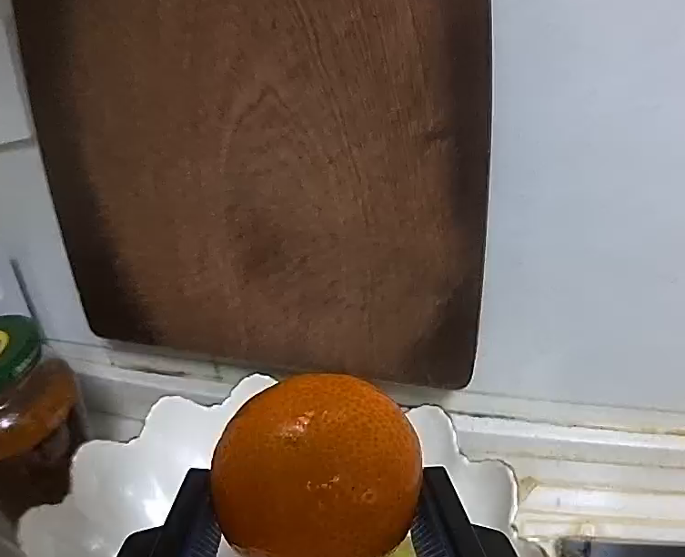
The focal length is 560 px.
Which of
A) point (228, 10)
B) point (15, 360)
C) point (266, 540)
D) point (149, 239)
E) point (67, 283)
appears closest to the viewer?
point (266, 540)

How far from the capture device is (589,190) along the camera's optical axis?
0.889 ft

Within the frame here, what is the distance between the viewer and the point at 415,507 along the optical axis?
0.10m

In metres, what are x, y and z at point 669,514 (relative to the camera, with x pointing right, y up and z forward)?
(0.227, -0.155, 0.313)

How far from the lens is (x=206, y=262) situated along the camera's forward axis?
320 mm

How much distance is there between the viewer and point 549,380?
1.096 ft

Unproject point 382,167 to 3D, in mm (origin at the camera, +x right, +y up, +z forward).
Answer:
(19, 53, 263)

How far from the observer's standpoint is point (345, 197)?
27.6 centimetres

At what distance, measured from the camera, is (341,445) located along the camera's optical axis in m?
0.10

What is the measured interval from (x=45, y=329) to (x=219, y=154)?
0.909ft

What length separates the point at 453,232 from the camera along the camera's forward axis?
26.7 centimetres

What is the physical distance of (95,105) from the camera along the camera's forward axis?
288mm

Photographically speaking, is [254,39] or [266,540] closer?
[266,540]

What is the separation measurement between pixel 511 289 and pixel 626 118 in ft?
0.39

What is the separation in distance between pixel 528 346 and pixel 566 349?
0.02m

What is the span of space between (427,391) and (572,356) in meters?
0.10

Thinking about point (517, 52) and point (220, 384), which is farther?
point (220, 384)

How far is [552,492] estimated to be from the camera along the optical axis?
34.6cm

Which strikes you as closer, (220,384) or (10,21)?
(10,21)

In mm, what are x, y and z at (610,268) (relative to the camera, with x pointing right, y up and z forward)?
(149, 8, 287)

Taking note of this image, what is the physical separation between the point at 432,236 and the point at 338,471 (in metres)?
0.19

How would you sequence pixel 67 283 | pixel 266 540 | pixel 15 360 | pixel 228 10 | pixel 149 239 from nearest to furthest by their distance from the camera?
pixel 266 540, pixel 228 10, pixel 15 360, pixel 149 239, pixel 67 283

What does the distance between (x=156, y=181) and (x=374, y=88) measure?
0.443 feet
